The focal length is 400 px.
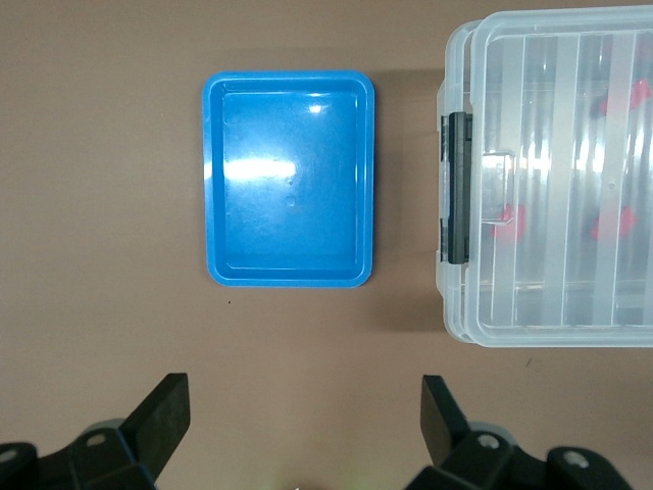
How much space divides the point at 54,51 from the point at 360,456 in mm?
841

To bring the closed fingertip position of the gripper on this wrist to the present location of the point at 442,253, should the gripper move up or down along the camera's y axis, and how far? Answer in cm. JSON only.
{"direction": "up", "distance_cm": 5.7}

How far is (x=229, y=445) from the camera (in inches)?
27.48

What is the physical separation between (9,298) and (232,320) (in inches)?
15.24

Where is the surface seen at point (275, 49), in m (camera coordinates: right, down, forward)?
(-0.084, -0.311, 0.613)

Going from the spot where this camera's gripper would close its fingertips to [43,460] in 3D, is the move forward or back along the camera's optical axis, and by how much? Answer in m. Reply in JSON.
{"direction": "back", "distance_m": 0.059}

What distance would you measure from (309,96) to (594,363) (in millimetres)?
647

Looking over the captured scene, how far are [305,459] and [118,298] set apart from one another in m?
0.430

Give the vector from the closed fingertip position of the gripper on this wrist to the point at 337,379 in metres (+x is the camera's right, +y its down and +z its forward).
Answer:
(0.023, 0.160, 0.512)

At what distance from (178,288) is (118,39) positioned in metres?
0.407

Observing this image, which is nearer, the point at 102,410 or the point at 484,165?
the point at 484,165

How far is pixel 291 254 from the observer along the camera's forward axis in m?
0.653

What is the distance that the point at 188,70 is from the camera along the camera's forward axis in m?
0.620

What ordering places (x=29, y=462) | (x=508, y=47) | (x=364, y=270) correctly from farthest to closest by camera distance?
1. (x=364, y=270)
2. (x=508, y=47)
3. (x=29, y=462)

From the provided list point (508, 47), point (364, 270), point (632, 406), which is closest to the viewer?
point (508, 47)

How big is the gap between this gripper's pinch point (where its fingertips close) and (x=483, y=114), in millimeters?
403

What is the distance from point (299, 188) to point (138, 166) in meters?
0.266

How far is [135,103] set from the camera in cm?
62.9

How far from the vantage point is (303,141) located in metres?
0.629

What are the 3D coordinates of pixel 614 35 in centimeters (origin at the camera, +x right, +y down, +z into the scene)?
(33.0, -24.8, 45.6)

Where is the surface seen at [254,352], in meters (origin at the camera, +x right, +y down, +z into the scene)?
(-0.128, 0.176, 0.675)

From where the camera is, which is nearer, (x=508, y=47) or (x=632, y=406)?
(x=508, y=47)

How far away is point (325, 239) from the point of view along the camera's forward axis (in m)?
0.648

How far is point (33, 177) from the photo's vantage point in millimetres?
647

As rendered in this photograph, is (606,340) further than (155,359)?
No

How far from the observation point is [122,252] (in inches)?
25.96

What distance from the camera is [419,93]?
0.615 meters
